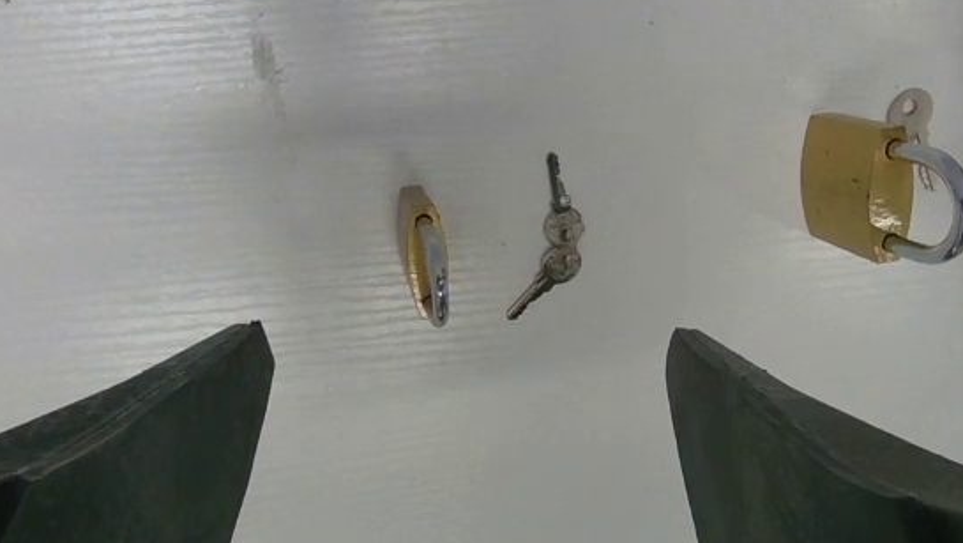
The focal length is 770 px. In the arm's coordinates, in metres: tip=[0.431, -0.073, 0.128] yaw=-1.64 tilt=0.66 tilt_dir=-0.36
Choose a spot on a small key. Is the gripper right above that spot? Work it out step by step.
Small key: at (559, 262)
Spot straight below the gripper: (420, 235)
Gap right in the image ≈ 0.054 m
Gap up in the image ≈ -0.020 m
Image right, in the arm's axes = (cos(yaw), sin(yaw)) = (cos(-1.64), sin(-1.64)) = (-0.069, -0.998)
Image up, in the arm's axes = (-sin(yaw), cos(yaw)) = (0.998, -0.069)
Move = gap right × image right + gap up × image up = 0.054 × (-0.069, -0.998) + (-0.020) × (0.998, -0.069) = (-0.024, -0.053) m
Goal = tip + move = (0.431, -0.073) + (-0.024, -0.053) = (0.407, -0.126) m
Length of the move = √((-0.024)² + (-0.053)²) = 0.058 m
Lined up (within 0.02 m)? 0.058 ≥ 0.02, so no
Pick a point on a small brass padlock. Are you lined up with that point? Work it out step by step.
Small brass padlock: at (861, 152)
Spot straight below the gripper: (420, 235)
Gap right in the image ≈ 0.151 m
Gap up in the image ≈ 0.021 m
Image right, in the arm's axes = (cos(yaw), sin(yaw)) = (cos(-1.64), sin(-1.64)) = (-0.069, -0.998)
Image up, in the arm's axes = (-sin(yaw), cos(yaw)) = (0.998, -0.069)
Move = gap right × image right + gap up × image up = 0.151 × (-0.069, -0.998) + 0.021 × (0.998, -0.069) = (0.011, -0.152) m
Goal = tip + move = (0.431, -0.073) + (0.011, -0.152) = (0.442, -0.225) m
Length of the move = √(0.011² + (-0.152)²) = 0.152 m
Lined up (within 0.02 m)? 0.152 ≥ 0.02, so no
